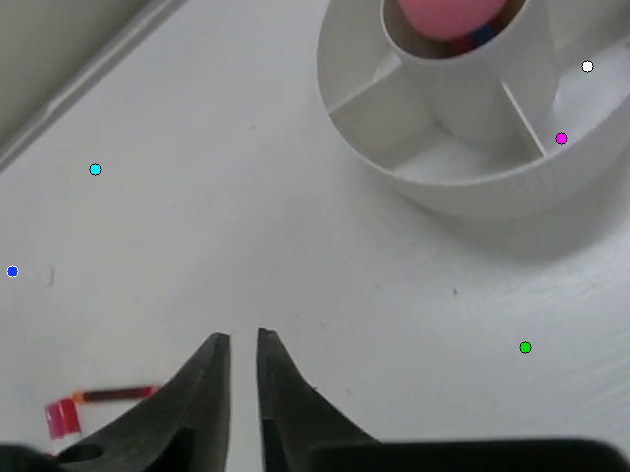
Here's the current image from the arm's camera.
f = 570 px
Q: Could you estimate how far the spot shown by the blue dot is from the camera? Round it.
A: Approximately 51 cm.
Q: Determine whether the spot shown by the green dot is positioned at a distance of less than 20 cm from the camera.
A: No.
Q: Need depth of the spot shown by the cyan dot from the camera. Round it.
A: Approximately 49 cm.
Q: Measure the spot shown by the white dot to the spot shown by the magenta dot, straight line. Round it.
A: Approximately 4 cm.
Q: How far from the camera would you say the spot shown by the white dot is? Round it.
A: Approximately 33 cm.
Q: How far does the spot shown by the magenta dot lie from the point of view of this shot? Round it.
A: Approximately 33 cm.
